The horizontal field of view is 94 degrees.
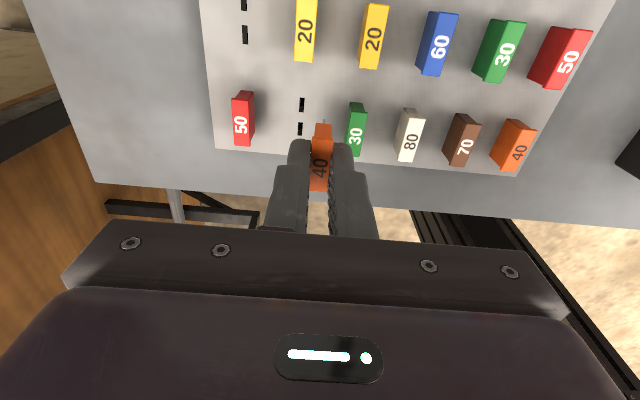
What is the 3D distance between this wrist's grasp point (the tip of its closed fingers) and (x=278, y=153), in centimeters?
6.8

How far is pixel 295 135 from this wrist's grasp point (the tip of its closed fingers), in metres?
0.059

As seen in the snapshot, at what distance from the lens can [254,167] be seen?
0.820 feet

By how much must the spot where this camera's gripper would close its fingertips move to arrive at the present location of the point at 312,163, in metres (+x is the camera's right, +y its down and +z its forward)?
(-0.004, 0.005, -0.013)

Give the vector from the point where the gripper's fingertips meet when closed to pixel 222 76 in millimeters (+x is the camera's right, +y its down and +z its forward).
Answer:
(-62, -55, 28)

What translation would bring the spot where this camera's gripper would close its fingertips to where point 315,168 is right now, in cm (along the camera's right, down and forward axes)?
(-0.2, 0.7, -1.2)

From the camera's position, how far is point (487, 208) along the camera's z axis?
27.3 cm

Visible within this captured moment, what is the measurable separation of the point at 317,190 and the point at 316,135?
0.029m

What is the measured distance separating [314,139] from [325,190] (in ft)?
0.097

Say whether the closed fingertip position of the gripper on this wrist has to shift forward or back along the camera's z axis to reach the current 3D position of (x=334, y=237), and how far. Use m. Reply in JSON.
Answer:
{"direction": "back", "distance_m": 0.084}

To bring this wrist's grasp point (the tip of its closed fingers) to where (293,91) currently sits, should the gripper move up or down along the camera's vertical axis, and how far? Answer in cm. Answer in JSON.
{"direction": "up", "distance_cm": 4.8}

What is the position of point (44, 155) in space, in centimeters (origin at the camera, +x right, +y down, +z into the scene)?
(-43.7, -7.1, 47.5)

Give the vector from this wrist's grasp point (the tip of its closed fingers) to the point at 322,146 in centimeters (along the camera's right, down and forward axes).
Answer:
(0.1, -0.3, -1.9)

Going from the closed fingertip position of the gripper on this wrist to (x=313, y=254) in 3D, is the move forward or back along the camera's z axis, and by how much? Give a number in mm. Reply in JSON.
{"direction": "back", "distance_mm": 89}

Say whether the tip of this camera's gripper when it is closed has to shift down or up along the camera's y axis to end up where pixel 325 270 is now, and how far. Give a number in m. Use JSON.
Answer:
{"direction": "down", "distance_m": 0.039}

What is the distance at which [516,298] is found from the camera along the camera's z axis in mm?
68

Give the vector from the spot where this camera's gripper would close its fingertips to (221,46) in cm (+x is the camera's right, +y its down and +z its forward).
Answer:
(-5.9, -6.9, 1.8)

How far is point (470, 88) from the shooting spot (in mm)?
194

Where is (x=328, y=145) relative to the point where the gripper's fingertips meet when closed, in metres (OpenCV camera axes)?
(0.004, -0.003, -0.019)
